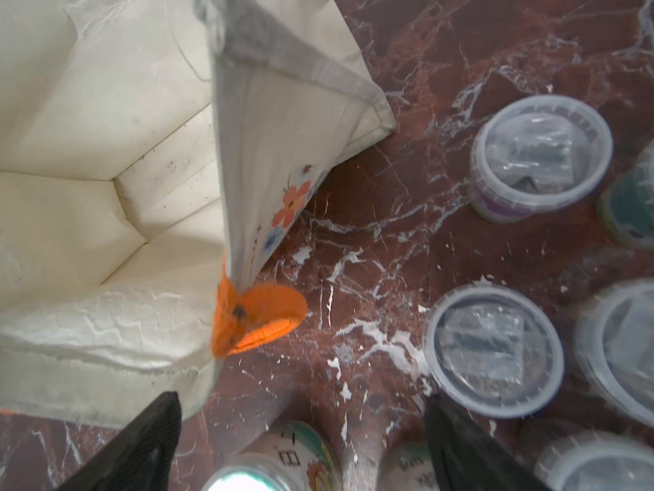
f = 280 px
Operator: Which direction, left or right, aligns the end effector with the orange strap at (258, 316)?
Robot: Left.
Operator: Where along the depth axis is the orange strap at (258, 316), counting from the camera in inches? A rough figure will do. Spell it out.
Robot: Five inches.
